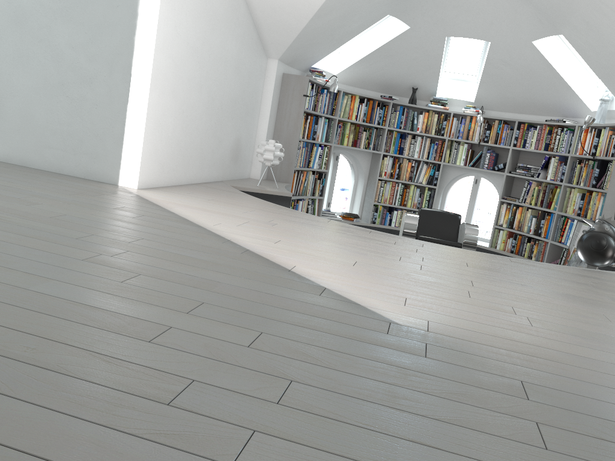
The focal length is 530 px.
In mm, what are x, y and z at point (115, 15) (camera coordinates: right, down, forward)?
(-1456, -1512, 4038)

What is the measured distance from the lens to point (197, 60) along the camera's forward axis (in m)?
4.71

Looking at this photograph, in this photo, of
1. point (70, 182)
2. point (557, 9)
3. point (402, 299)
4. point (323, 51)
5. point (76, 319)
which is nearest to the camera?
point (76, 319)

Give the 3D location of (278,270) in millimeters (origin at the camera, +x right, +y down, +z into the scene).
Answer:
(-132, 254, 2415)

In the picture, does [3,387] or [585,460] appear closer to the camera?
[3,387]

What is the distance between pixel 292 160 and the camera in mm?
6795

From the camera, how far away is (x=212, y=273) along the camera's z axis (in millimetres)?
2191

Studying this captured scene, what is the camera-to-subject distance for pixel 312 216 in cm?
424

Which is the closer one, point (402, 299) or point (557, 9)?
point (402, 299)

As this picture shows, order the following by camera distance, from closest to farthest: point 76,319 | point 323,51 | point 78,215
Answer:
point 76,319 → point 78,215 → point 323,51

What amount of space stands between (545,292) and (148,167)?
300cm

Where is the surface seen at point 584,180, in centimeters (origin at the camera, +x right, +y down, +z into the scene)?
(346, -42, 667)

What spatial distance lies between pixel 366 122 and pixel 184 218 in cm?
511

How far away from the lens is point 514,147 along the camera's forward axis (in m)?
7.57

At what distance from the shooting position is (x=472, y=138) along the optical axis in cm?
797

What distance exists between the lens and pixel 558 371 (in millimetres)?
1736

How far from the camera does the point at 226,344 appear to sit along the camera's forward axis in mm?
1507

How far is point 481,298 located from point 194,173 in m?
3.29

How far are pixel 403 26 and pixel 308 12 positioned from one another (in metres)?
2.00

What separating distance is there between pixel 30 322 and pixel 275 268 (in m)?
1.18

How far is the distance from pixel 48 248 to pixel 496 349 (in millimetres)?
1758

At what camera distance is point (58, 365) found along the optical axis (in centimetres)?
123
